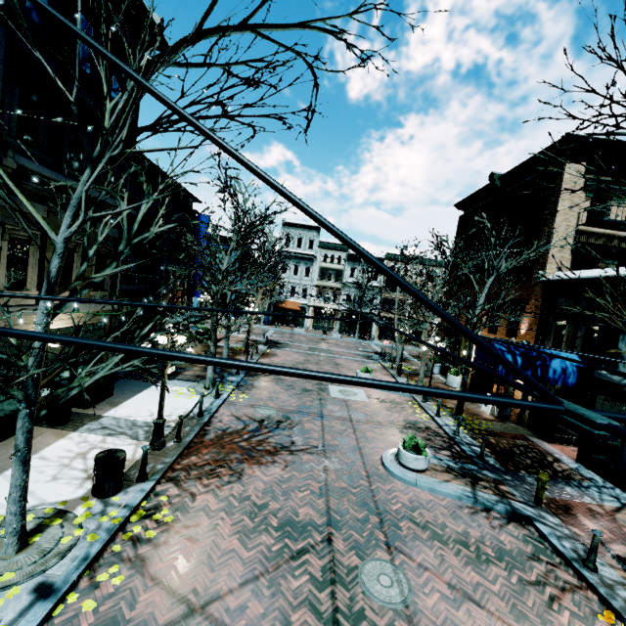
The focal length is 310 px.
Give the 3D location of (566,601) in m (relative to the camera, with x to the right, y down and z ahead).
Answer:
(5.03, 5.71, 6.21)

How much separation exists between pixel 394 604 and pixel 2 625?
5.97 meters

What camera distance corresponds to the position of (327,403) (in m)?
15.5

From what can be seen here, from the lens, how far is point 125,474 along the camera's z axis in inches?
310

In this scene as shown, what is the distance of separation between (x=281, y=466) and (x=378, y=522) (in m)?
3.18

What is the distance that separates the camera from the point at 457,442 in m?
12.7

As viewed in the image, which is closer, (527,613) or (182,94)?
(182,94)

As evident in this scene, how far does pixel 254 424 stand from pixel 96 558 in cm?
663

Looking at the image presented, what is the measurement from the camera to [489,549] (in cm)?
730

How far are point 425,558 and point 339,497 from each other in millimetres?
2408

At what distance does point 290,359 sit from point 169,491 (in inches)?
644

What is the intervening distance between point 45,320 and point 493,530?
10.9 meters

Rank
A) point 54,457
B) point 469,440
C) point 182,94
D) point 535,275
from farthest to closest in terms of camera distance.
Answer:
point 535,275, point 469,440, point 54,457, point 182,94

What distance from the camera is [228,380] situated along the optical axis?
16.3 metres

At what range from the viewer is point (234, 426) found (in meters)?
11.6

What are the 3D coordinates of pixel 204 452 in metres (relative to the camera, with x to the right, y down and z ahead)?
(-3.33, 4.29, 9.63)

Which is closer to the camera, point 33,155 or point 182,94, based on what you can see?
point 182,94

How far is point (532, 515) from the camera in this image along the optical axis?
8.53m

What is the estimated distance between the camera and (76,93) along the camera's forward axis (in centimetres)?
458

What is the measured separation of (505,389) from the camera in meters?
17.2

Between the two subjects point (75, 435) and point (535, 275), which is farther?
point (535, 275)

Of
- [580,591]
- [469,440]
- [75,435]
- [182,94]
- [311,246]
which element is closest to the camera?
[182,94]

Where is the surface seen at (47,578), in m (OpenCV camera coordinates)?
(-4.31, 4.31, 5.08)
